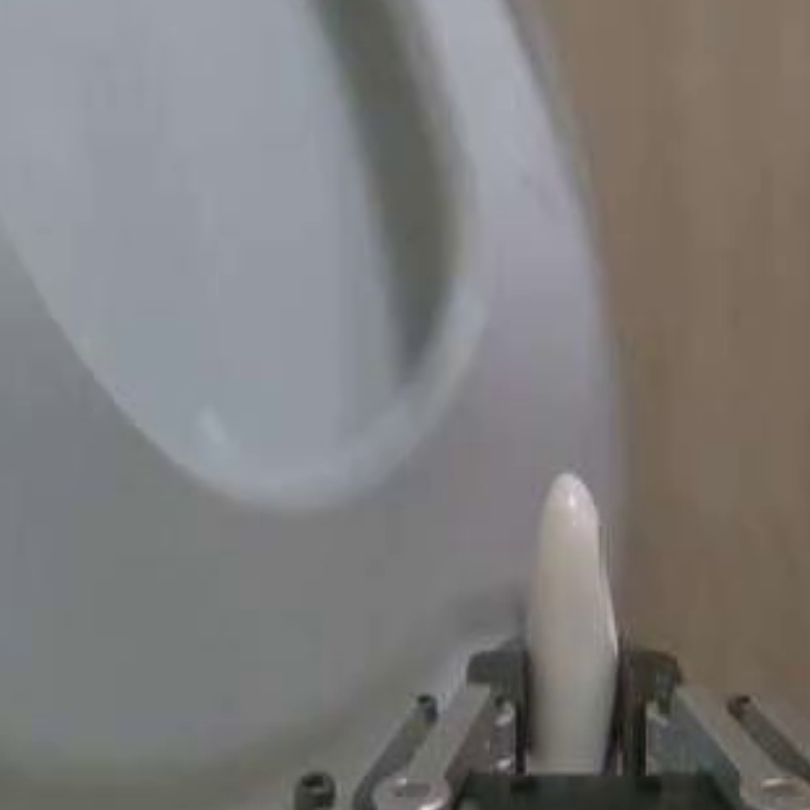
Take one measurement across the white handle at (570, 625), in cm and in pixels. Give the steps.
True size: about 2.0 cm
Endpoints: (527, 625), (615, 625)
Size in pixels = 615 - 527 = 88 px
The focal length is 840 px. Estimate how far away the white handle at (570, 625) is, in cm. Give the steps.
Distance = focal length * true size / size in pixels = 840 * 2.0 / 88 = 19.1 cm
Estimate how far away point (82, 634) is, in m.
0.237
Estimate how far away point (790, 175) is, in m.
0.684
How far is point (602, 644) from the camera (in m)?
0.191
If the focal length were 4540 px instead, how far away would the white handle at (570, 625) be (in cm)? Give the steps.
Distance = focal length * true size / size in pixels = 4540 * 2.0 / 88 = 103.2 cm
